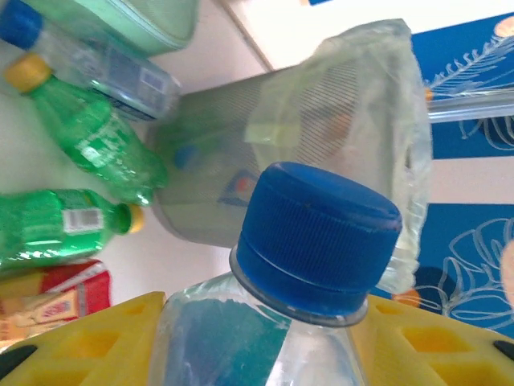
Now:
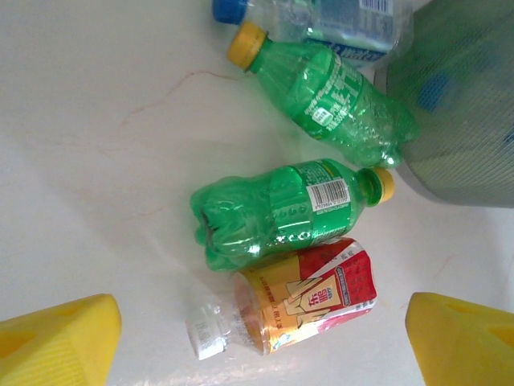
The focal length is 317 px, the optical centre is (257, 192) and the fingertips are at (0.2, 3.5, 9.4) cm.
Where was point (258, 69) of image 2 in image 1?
[37, 97]
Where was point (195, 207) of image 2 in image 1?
out of view
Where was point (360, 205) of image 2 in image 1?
[111, 233]
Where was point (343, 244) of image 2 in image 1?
[89, 264]
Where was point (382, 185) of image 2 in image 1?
[133, 219]
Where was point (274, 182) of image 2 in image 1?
[29, 201]
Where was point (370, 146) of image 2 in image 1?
[130, 186]
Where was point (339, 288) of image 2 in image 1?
[77, 302]
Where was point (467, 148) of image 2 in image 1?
[199, 201]
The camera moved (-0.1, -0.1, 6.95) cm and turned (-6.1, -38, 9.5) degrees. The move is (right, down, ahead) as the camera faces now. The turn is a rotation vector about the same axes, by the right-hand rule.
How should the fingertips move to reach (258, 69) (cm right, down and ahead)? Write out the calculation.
Same point in image 1: (37, 97)
Lens distortion: small
With the camera's turn undone = (37, 97) rotated by (6.1, 38, -9.5) degrees = (259, 96)
Disparity in y = 96 - 69 = 27 px
Pixels from centre = 96 - 192 = -96 px
Depth = (focal length · move down - pixels from centre · move ahead) / disparity = (317 · (-0.1) - (-96) · 6.95) / 27 = (-31.7 - (-667.2)) / 27 = 635.5 / 27 = 23.5 cm
Right of the camera = (x - centre x) · depth / focal length = (258 - 257) · 23.5 / 317 = 0.1 cm
Down from the camera = (y - centre y) · depth / focal length = (69 - 192) · 23.5 / 317 = -9.1 cm
From the fingertips = (right, down, depth) - fingertips = (0.1, -9.1, 23.5) - (0.2, 3.5, 9.4) = (-0.1, -12.6, 14.1) cm
Is that point where the fingertips would close? no
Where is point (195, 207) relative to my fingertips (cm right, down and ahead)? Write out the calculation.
Same point in image 1: out of view, so can't triangulate
Depth by eye ≈ 20.8 cm
Right of the camera = (x - centre x) · depth / focal length = (195 - 257) · 20.8 / 317 = -4.1 cm
Down from the camera = (y - centre y) · depth / focal length = (207 - 192) · 20.8 / 317 = 1.0 cm
From the fingertips = (right, down, depth) - fingertips = (-4.1, 1.0, 20.8) - (0.2, 3.5, 9.4) = (-4.3, -2.5, 11.4) cm
Is that point where the fingertips would close? no
